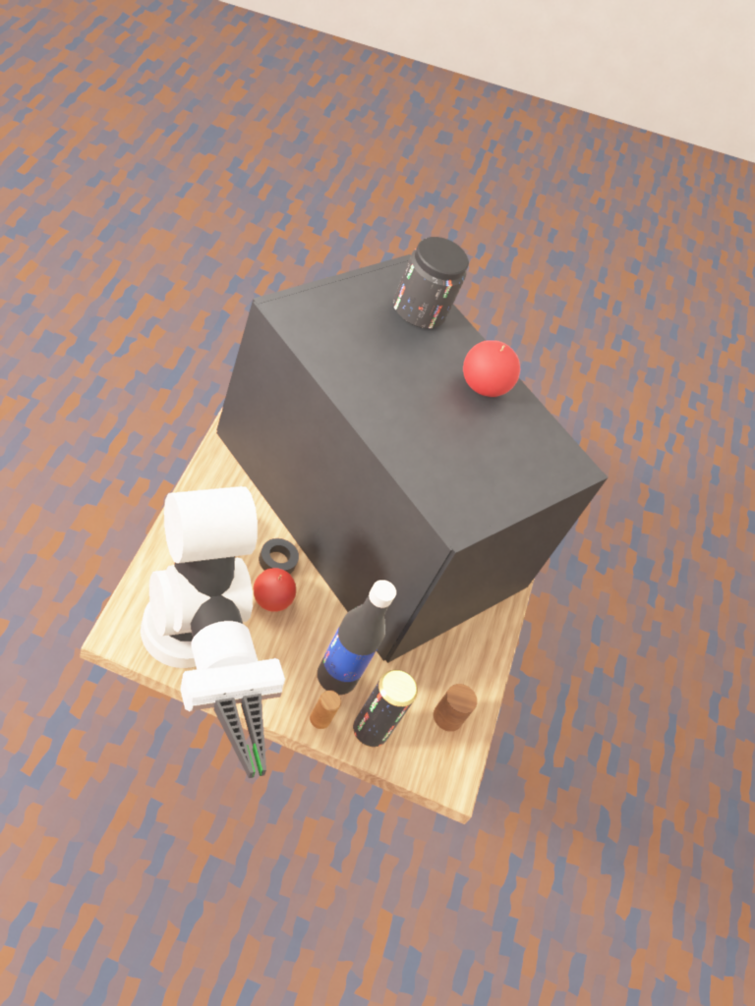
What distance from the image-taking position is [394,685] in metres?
1.458

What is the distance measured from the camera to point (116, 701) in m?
2.277

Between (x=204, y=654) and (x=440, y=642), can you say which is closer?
(x=204, y=654)

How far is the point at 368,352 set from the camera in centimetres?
158.5

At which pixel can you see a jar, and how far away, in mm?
[431,282], 1576 mm

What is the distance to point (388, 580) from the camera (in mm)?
1549

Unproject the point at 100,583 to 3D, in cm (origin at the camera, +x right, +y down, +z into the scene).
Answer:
(-60.0, 17.4, 242.9)

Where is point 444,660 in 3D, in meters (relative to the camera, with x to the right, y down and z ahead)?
(0.100, 0.235, 1.666)

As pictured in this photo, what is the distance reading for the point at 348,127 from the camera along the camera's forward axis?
3721 millimetres

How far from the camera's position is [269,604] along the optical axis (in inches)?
62.76

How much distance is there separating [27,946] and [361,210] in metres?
2.332

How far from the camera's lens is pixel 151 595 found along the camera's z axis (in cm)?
150.1

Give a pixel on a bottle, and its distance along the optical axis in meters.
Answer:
(356,642), 1.472 meters

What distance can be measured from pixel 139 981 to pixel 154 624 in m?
0.841

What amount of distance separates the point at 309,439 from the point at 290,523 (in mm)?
176

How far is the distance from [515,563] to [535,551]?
3.8 centimetres

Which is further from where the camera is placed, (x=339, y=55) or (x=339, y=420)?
(x=339, y=55)

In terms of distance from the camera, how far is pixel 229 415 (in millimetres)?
1744

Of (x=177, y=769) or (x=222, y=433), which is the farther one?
(x=177, y=769)
